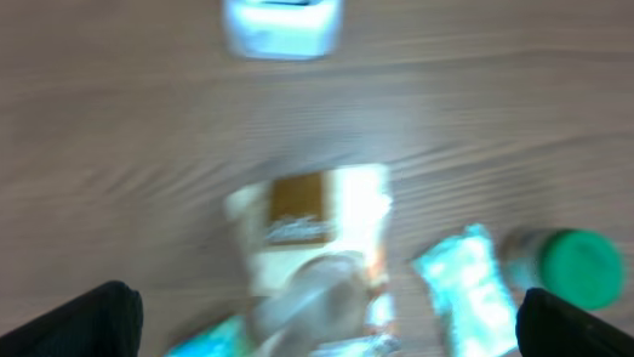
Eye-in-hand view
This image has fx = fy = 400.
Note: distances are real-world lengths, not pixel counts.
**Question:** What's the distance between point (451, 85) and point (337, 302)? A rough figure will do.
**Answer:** ~26 cm

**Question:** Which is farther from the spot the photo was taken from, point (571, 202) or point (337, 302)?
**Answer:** point (571, 202)

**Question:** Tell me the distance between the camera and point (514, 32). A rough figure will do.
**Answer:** ~44 cm

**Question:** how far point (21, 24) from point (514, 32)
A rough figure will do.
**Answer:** ~54 cm

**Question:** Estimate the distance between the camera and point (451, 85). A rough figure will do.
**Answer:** ~43 cm

